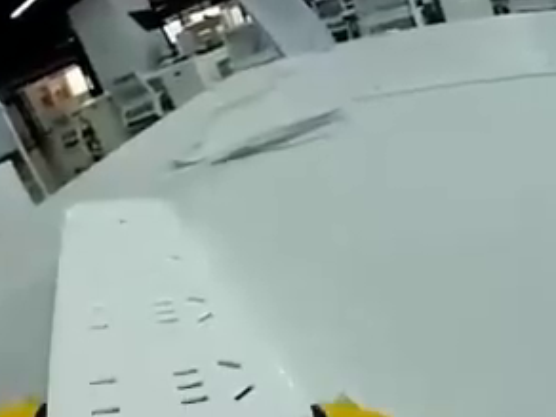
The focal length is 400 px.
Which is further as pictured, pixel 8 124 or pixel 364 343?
pixel 8 124

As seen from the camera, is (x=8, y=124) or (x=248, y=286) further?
(x=8, y=124)

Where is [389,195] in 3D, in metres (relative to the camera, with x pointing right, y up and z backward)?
(0.072, 0.009, -0.250)

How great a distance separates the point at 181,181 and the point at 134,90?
3601 millimetres

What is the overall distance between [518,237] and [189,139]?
45.9 centimetres

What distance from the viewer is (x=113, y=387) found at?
9.4cm

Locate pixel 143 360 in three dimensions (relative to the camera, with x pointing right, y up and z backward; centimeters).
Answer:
(-3.8, -4.5, -10.7)

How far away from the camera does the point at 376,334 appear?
0.506 feet

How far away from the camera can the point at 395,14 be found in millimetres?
2633

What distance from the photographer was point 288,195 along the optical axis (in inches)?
11.62

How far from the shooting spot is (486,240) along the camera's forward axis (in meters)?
0.18

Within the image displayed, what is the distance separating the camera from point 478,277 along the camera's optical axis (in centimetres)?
16.3

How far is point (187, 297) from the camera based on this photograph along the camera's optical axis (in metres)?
0.14

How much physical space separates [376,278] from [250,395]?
0.10 m

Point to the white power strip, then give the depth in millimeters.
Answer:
(162, 355), 110 millimeters

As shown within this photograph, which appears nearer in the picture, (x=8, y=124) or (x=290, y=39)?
(x=290, y=39)

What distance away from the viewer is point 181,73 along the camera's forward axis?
11.298ft

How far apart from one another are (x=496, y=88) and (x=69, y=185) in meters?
0.59
